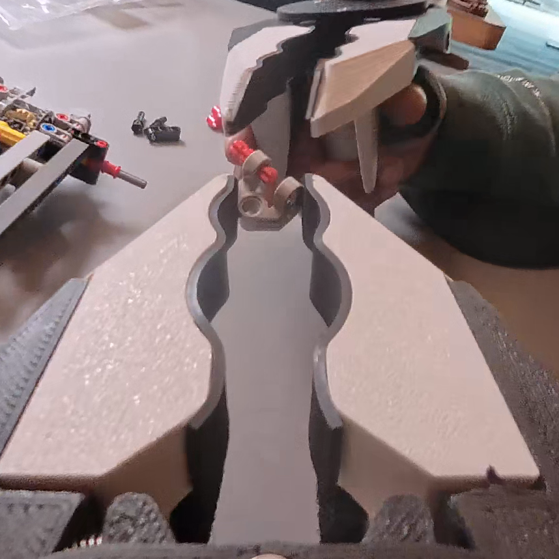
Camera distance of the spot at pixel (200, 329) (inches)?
3.4

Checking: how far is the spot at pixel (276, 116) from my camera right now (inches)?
8.1

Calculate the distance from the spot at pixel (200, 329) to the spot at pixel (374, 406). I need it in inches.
1.2

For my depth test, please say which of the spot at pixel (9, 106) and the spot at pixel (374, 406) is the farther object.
spot at pixel (9, 106)

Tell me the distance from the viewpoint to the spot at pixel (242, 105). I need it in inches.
6.2

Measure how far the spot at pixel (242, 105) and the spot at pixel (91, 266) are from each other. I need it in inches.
5.0

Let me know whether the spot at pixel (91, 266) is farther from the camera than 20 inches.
no

